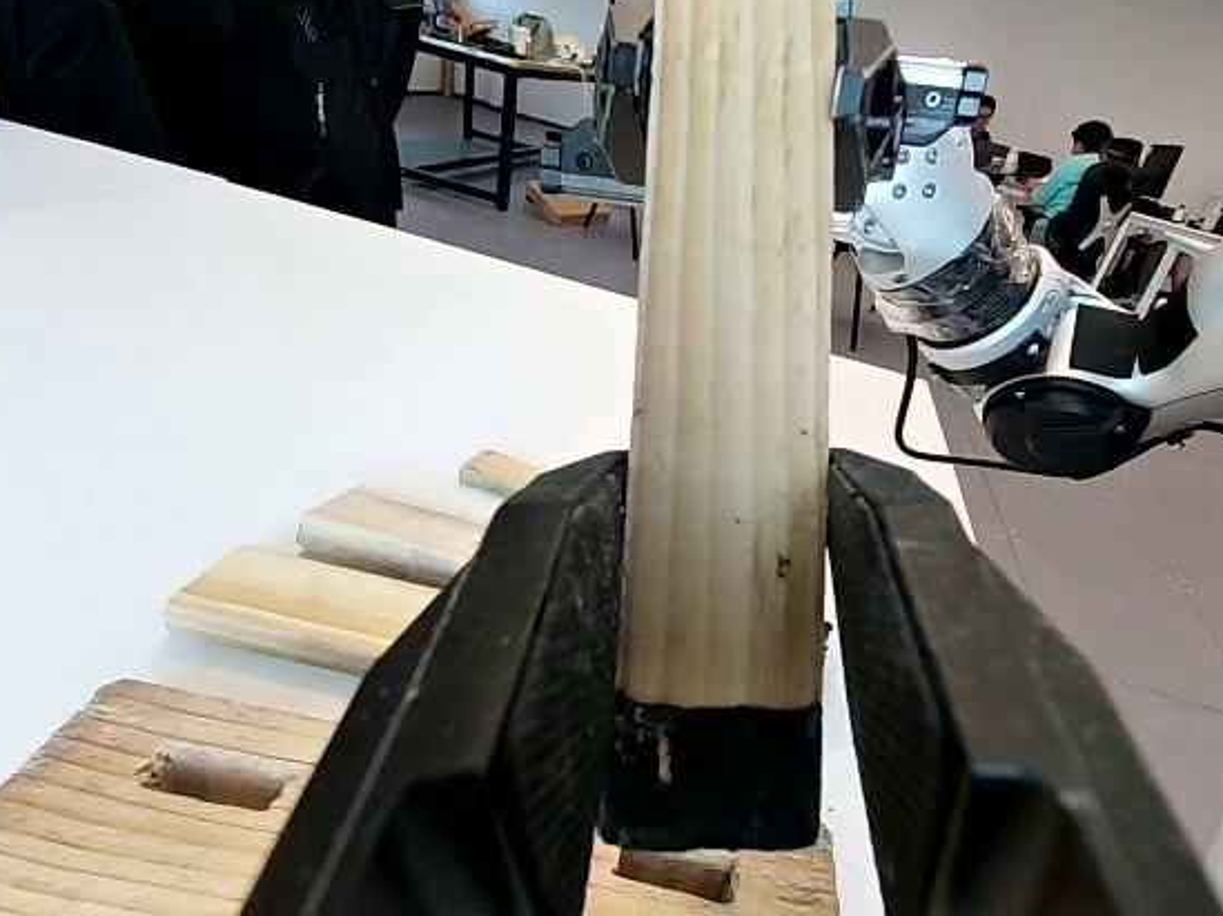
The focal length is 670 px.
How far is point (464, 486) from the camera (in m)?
0.372
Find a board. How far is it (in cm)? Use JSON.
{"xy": [108, 827], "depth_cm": 18.1}
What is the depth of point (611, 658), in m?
0.085
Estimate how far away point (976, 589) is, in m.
0.063
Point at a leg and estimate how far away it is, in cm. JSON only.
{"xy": [731, 335], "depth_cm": 9.6}
